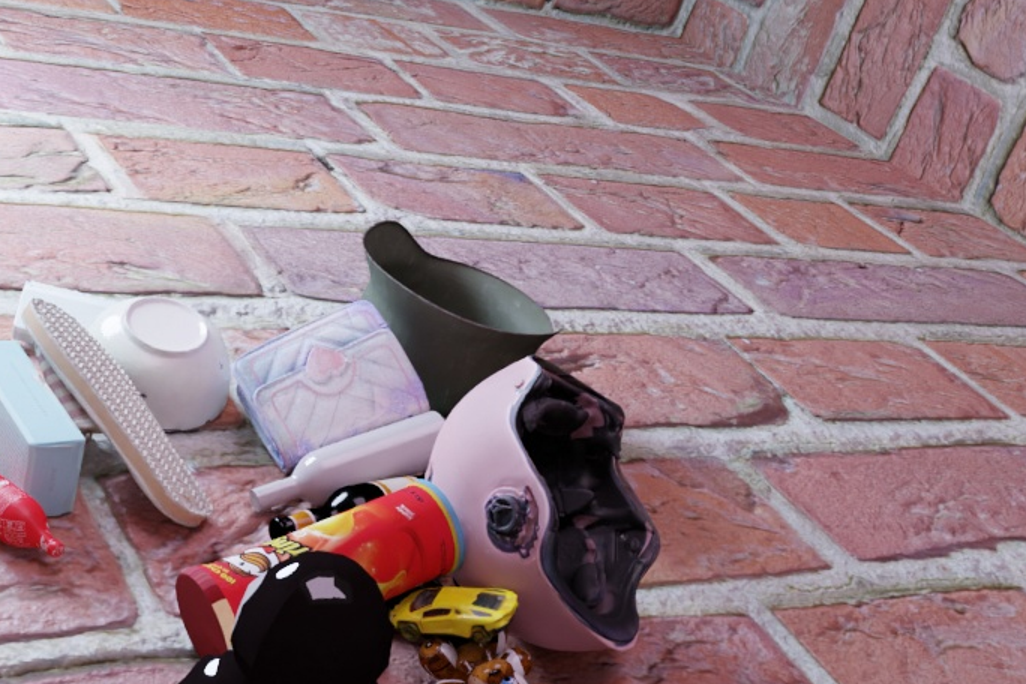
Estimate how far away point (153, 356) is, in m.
1.29
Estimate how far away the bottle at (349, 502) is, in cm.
121.6
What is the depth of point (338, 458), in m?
1.24
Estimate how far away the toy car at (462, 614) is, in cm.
107.2
